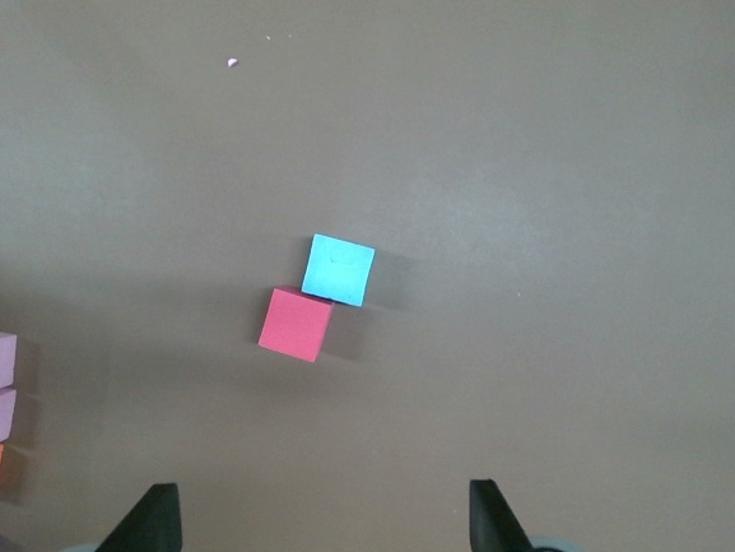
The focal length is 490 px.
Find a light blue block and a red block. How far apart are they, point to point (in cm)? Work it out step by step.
Light blue block: pixel (339, 264), depth ≈ 48.1 cm
Red block: pixel (297, 319), depth ≈ 48.8 cm
Difference across the image ≈ 6.8 cm
Depth difference = 48.8 - 48.1 = 0.7 cm
Total distance = √(difference across the image² + depth difference²) = √(6.8² + 0.7²) = 6.8 cm
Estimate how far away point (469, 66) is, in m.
0.51
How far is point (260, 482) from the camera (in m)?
0.57
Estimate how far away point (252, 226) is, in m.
0.54
